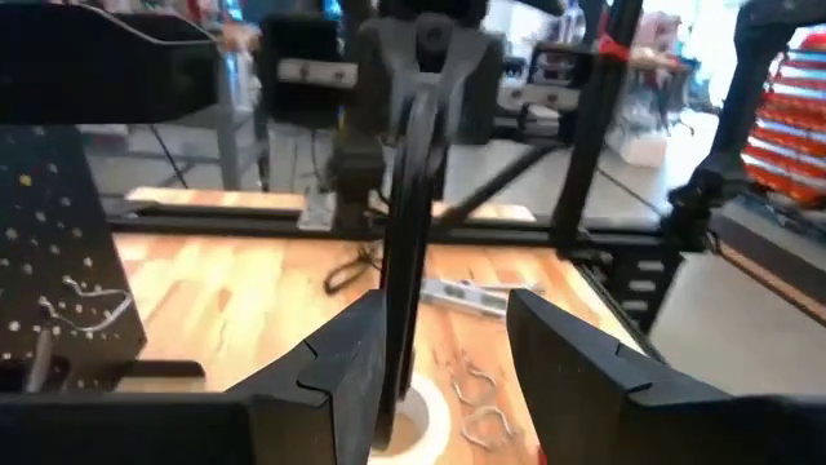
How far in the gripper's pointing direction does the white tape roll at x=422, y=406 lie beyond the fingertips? ~7.8 inches
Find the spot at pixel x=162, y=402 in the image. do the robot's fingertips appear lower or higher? higher
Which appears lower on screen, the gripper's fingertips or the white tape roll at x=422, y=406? the white tape roll at x=422, y=406
